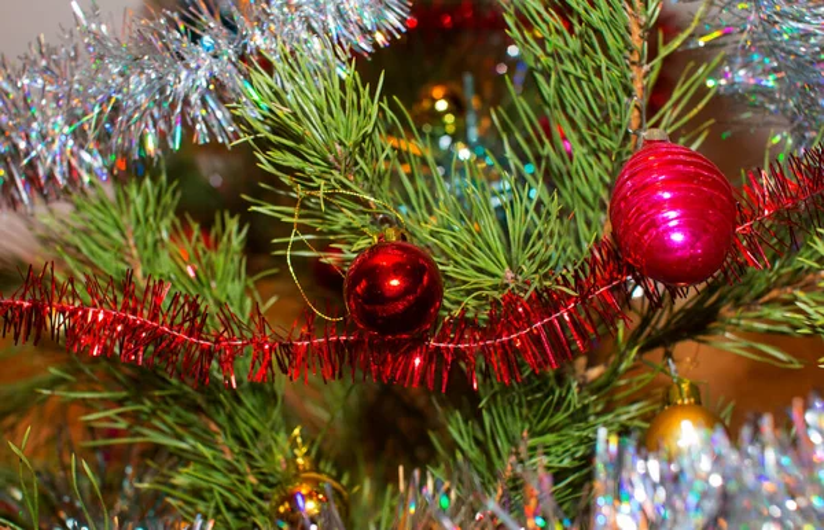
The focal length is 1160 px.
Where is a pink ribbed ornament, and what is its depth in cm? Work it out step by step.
Location: (673, 213)
Opposite edges: (650, 132), (692, 283)
Span in pixels = √((692 − 650)² + (283 − 132)²) = 157 px
Real span ≈ 6.4 cm
Depth = focal length × real span ÷ span in pixels = 1160 × 6.4 ÷ 157 = 47.3 cm
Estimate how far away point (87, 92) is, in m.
0.584
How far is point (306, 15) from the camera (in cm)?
54.7
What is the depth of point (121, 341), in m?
0.528
